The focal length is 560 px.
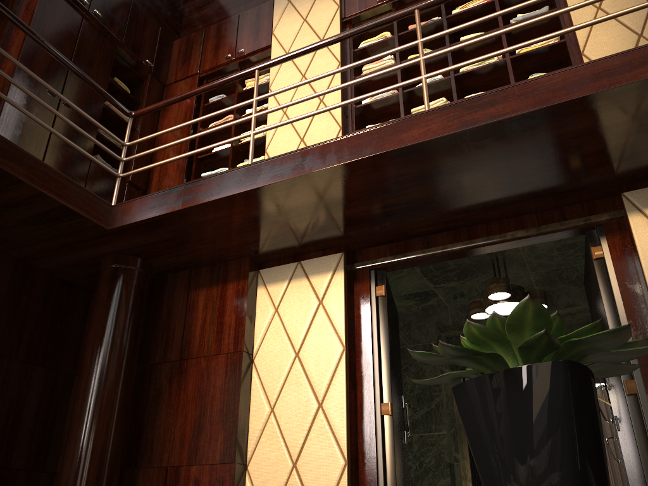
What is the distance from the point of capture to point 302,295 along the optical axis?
3338 mm

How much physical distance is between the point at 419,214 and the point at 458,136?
69cm

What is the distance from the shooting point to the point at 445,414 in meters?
4.28

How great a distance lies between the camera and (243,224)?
3.17m

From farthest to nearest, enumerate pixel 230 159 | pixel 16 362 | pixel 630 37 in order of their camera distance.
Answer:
pixel 230 159 → pixel 16 362 → pixel 630 37

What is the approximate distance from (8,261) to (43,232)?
0.46 metres

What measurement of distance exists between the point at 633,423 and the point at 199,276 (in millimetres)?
2540

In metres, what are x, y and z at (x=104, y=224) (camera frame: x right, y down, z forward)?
(-1.26, -0.10, 3.21)

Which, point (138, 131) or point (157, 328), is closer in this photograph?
point (157, 328)

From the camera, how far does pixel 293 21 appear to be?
448 cm

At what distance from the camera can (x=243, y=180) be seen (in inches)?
114

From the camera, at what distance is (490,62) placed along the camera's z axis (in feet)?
12.0

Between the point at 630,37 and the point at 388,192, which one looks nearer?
the point at 388,192

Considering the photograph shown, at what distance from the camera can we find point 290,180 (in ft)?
9.08

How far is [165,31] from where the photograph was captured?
561cm

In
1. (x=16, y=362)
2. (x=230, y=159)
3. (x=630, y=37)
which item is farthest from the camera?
(x=230, y=159)

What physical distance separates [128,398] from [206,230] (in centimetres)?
108

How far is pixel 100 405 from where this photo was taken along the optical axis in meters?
3.11

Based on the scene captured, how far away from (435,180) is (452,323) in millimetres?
2060

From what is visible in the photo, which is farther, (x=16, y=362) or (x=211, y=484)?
(x=16, y=362)

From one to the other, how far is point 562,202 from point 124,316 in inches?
101

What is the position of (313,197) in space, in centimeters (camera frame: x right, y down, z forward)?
(-5, -23, 291)

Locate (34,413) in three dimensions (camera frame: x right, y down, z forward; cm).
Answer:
(-178, 105, 345)
